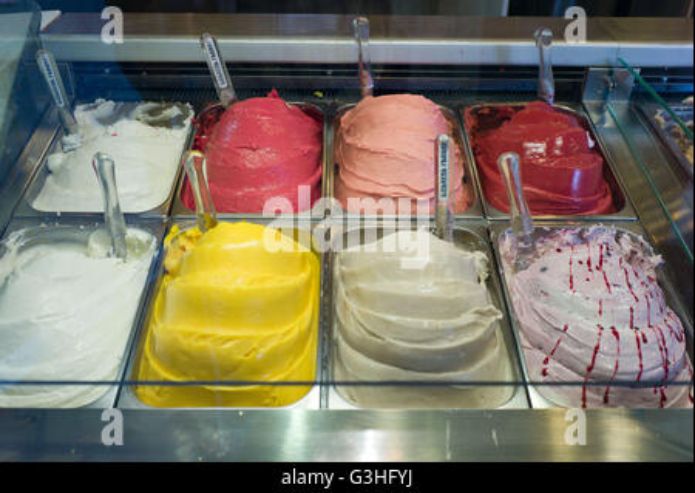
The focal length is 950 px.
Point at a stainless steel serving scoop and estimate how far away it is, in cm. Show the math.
Pixel: (518, 210)
Opposite edges: (508, 153), (527, 266)
Span in the image = sqrt((527 - 508)^2 + (266 - 153)^2) = 115 px
Real span: about 10.9 cm
Distance = focal length * real span / span in the image = 950 * 10.9 / 115 = 90.0 cm
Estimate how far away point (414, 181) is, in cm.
103.2
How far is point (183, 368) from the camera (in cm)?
80.8
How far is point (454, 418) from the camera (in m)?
0.727
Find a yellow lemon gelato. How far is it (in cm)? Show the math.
Pixel: (232, 319)
Opposite edges: (175, 405), (286, 237)
Span in the image = sqrt((286 - 175)^2 + (405 - 237)^2) = 201 px
Real span: about 17.5 cm
Distance = focal length * real span / span in the image = 950 * 17.5 / 201 = 82.7 cm
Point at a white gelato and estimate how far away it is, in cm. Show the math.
Pixel: (127, 152)
Opposite edges: (31, 204), (190, 122)
Span in the image = sqrt((190 - 31)^2 + (204 - 122)^2) = 179 px
Real span: about 19.7 cm
Distance = focal length * real span / span in the image = 950 * 19.7 / 179 = 104.6 cm
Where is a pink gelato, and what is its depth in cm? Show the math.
Pixel: (260, 155)
Opposite edges: (184, 184), (322, 146)
Span in the image = sqrt((322 - 184)^2 + (184 - 146)^2) = 143 px
Real span: about 15.8 cm
Distance = focal length * real span / span in the image = 950 * 15.8 / 143 = 105.0 cm
